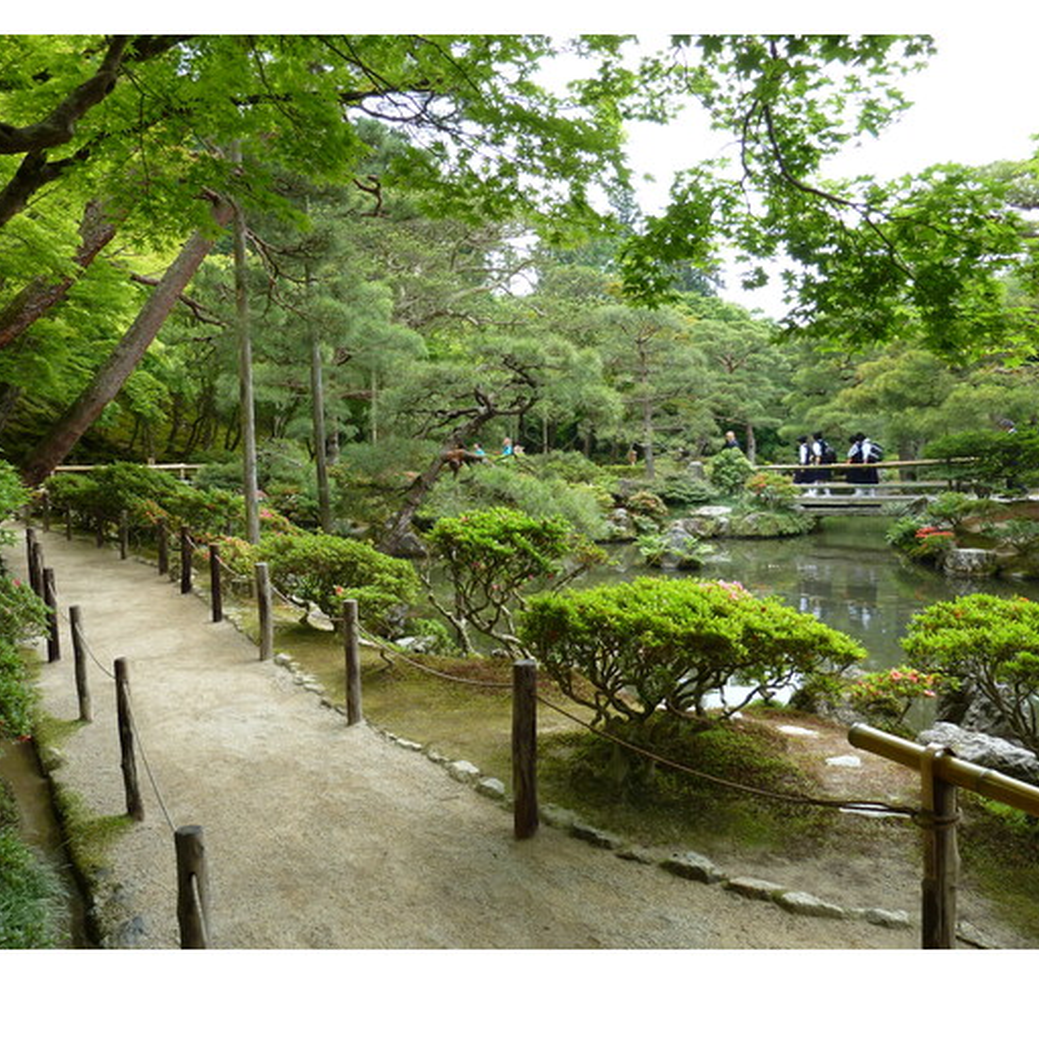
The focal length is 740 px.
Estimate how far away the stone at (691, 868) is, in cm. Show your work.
Edges: (660, 860), (723, 878)
Physical size ≈ 24.3 cm
Apparent size = √((723 - 660)² + (878 - 860)²) = 66 px
Distance from the camera = focal length × physical size / apparent size = 740 × 24.3 / 66 = 272.5 cm
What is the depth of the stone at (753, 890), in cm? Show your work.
Edges: (722, 882), (782, 894)
Physical size ≈ 21.8 cm
Apparent size = √((782 - 722)² + (894 - 882)²) = 61 px
Distance from the camera = focal length × physical size / apparent size = 740 × 21.8 / 61 = 264.5 cm
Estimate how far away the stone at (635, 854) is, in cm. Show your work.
Edges: (615, 851), (655, 860)
Physical size ≈ 16.0 cm
Apparent size = √((655 - 615)² + (860 - 851)²) = 41 px
Distance from the camera = focal length × physical size / apparent size = 740 × 16.0 / 41 = 288.8 cm
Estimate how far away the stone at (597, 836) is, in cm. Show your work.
Edges: (569, 826), (620, 847)
Physical size ≈ 22.3 cm
Apparent size = √((620 - 569)² + (847 - 826)²) = 55 px
Distance from the camera = focal length × physical size / apparent size = 740 × 22.3 / 55 = 300.0 cm
